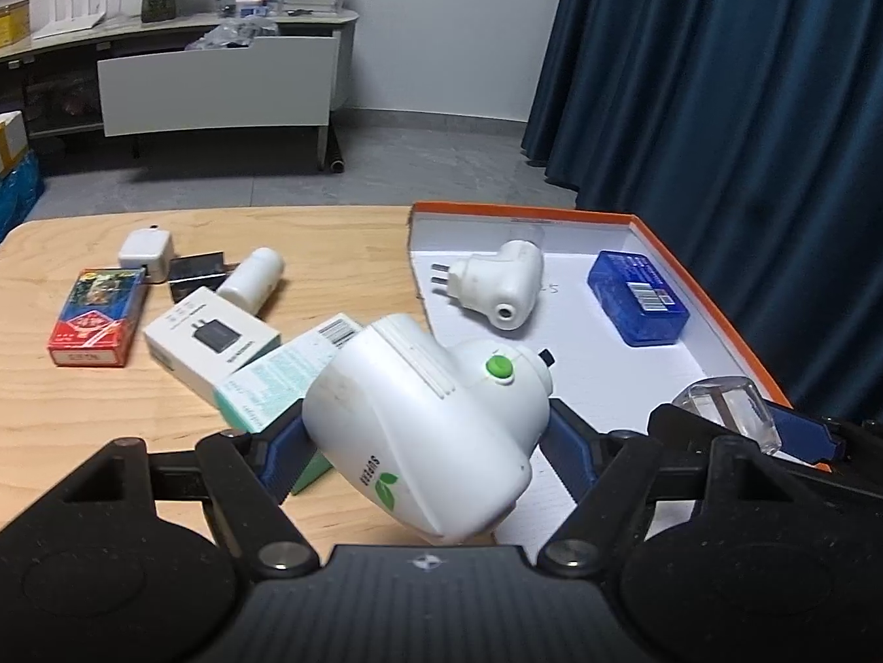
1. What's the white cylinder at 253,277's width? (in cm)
Best guess: 3.1 cm.
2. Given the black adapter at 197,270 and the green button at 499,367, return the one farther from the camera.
I'd go with the black adapter.
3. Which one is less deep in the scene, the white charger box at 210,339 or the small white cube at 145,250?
Pretty sure it's the white charger box.
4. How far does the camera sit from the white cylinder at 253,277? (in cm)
I'd estimate 31.8 cm.
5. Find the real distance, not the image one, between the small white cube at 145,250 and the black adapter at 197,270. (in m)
It's about 0.051 m.
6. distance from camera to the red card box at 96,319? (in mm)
273 mm from the camera.
